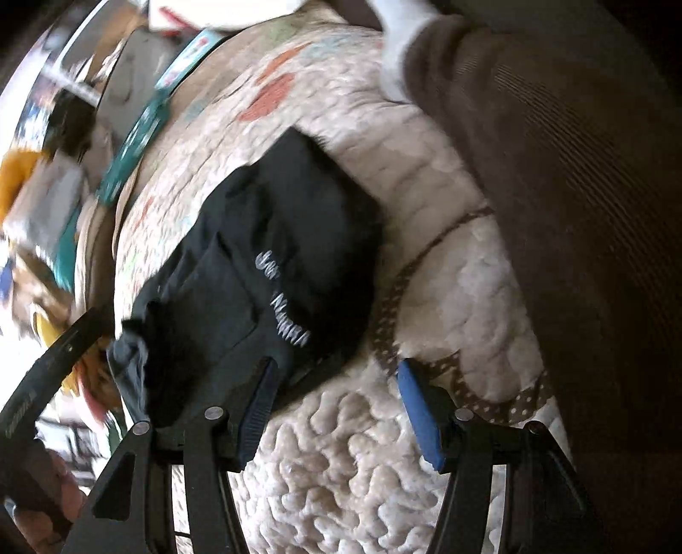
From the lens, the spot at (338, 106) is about 220mm away.
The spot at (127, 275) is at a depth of 405mm.
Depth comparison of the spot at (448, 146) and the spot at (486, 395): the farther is the spot at (448, 146).
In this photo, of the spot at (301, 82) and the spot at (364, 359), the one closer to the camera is the spot at (364, 359).
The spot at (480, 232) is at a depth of 128mm.
